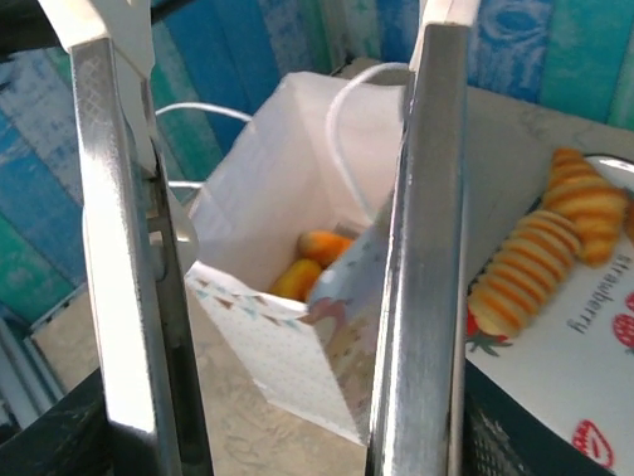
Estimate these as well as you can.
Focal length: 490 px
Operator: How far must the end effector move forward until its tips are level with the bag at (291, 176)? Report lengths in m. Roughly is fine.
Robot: 0.36m.
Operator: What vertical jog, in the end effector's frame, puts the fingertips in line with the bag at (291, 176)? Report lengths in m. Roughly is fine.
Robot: 0.14m down.
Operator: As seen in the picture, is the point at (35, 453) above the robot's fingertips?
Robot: No.
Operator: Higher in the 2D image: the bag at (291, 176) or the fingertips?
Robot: The bag at (291, 176).
